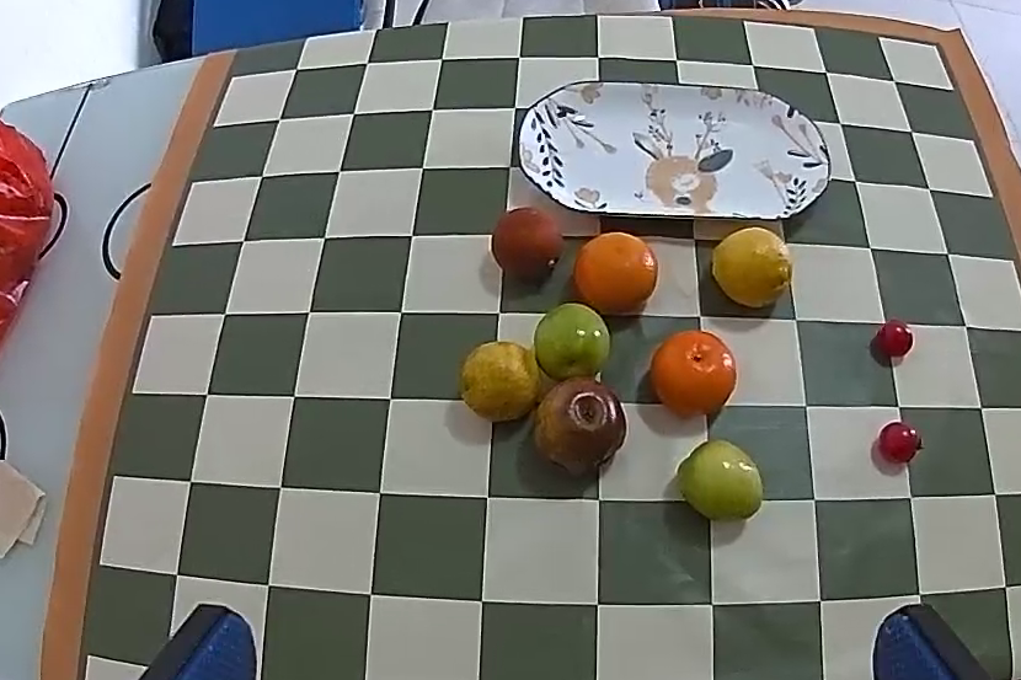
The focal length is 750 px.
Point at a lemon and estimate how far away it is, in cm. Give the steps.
Pixel: (750, 266)
Edges: (731, 232), (774, 304)
Size in the image = sqrt((774 - 731)**2 + (304 - 232)**2) = 84 px
Actual size ~ 6.5 cm
Distance = focal length * actual size / size in the image = 750 * 6.5 / 84 = 58.0 cm
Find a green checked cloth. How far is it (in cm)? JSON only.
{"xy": [434, 637], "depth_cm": 48.9}
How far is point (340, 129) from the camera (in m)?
0.672
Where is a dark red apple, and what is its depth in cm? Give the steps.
Pixel: (578, 426)
Edges: (552, 463), (607, 386)
Size in the image = sqrt((607 - 552)**2 + (463 - 386)**2) = 95 px
Actual size ~ 6.5 cm
Distance = focal length * actual size / size in the image = 750 * 6.5 / 95 = 51.3 cm
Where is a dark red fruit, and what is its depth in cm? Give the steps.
Pixel: (527, 241)
Edges: (509, 277), (543, 210)
Size in the image = sqrt((543 - 509)**2 + (277 - 210)**2) = 75 px
Actual size ~ 5.8 cm
Distance = focal length * actual size / size in the image = 750 * 5.8 / 75 = 58.0 cm
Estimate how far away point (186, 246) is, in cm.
62.3
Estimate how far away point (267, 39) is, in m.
1.072
